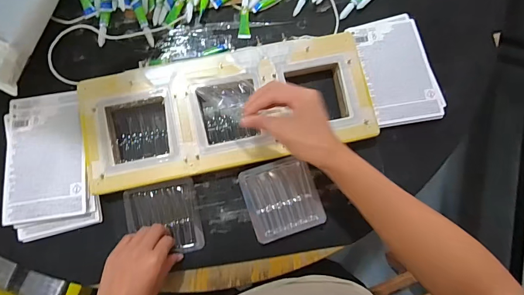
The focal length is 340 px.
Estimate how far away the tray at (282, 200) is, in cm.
50.9
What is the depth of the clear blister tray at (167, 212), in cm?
49.6
